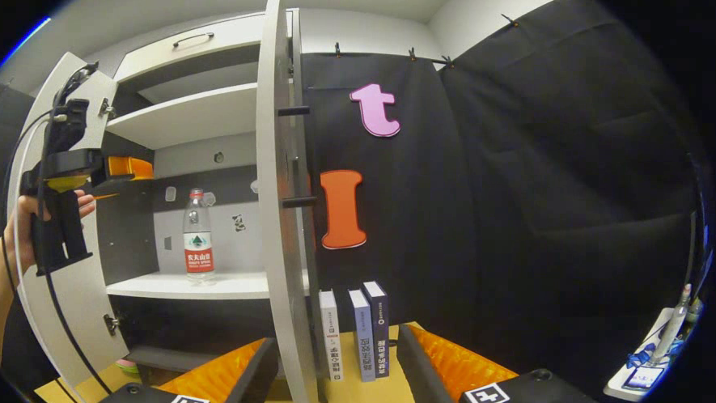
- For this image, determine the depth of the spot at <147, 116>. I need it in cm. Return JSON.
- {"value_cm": 43.2}
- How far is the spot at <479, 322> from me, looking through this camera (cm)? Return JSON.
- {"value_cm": 92.3}
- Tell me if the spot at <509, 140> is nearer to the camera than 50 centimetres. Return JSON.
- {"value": false}
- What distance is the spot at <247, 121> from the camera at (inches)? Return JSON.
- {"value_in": 25.7}
